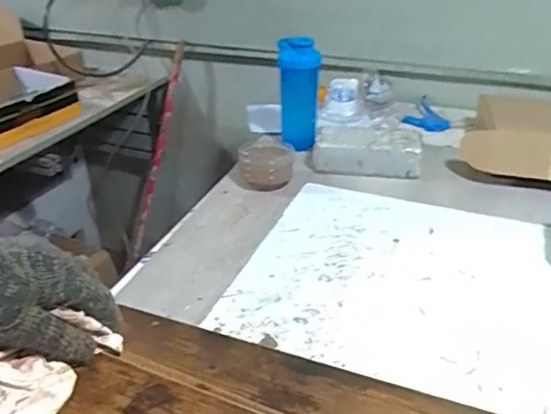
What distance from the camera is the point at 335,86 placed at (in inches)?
51.94

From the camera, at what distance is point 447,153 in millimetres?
1161

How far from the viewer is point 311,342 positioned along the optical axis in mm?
681

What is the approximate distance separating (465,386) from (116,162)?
158.9 centimetres

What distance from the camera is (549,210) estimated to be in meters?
0.956

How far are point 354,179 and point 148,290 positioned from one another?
480 millimetres

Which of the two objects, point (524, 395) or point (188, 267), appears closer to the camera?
point (524, 395)

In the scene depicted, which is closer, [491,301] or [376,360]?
[376,360]

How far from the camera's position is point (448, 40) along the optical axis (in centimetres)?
167.8

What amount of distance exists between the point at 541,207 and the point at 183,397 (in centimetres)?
81.4

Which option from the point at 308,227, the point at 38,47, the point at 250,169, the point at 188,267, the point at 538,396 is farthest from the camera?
the point at 38,47

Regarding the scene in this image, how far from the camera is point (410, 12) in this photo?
1629mm

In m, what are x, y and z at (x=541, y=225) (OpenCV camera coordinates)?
(0.443, 0.031, 0.914)

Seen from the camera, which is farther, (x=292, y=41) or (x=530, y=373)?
(x=292, y=41)

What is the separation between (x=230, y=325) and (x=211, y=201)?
0.356 m

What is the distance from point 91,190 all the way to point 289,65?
126.0 centimetres

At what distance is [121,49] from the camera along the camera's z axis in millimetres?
1861

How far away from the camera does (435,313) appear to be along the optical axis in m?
0.725

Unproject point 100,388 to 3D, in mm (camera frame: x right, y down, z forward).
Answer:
(-115, 119, 360)

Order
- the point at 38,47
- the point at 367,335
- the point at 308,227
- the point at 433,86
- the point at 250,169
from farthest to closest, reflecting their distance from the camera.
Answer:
the point at 38,47 → the point at 433,86 → the point at 250,169 → the point at 308,227 → the point at 367,335

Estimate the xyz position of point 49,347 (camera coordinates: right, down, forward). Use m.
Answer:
(-0.147, 0.092, 0.357)

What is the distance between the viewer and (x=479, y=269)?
0.815m

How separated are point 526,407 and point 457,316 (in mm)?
147
